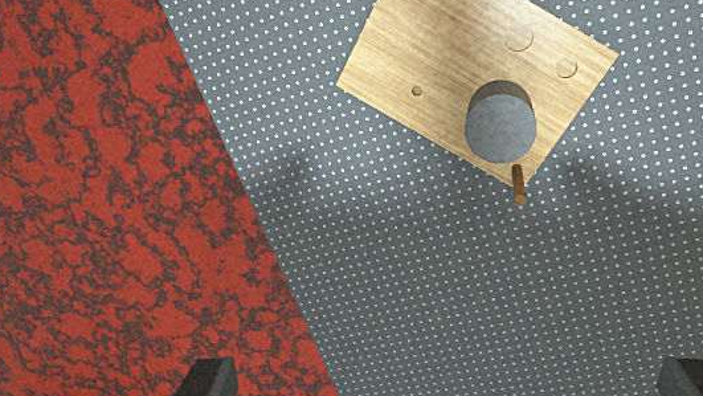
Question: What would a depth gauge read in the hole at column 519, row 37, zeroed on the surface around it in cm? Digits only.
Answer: 0.8

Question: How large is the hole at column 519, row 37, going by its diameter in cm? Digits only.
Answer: 2.1

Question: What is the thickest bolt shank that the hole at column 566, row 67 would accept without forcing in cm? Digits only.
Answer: 1.6

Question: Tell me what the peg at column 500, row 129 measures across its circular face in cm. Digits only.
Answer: 5.0

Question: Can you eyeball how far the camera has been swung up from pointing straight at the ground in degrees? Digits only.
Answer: 26

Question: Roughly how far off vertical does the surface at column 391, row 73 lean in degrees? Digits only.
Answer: 90

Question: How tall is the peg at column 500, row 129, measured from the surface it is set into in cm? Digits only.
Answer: 5.4

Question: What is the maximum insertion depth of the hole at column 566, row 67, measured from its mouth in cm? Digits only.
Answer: 0.6

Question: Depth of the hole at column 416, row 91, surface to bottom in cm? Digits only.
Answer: 0.8

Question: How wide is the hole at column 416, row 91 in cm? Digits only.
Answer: 0.8

